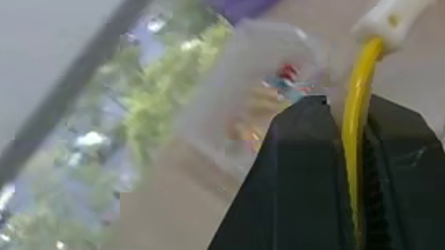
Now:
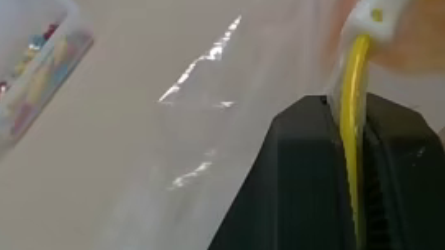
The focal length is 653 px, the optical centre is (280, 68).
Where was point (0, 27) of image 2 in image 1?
[234, 63]
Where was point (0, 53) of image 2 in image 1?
[237, 90]
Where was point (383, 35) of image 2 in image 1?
moved
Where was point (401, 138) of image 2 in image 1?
on the gripper
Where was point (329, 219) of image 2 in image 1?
on the gripper
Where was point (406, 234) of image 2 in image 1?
on the gripper
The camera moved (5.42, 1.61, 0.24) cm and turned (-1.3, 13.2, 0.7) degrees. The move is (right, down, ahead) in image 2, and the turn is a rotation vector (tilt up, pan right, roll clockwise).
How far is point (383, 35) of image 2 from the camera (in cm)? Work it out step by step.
Match in image 1: it moved, so can't triangulate
Estimated depth ≈ 8.9 cm
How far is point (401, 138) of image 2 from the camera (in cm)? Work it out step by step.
Match in image 1: it moves with the camera, so can't triangulate
Estimated depth ≈ 7.6 cm
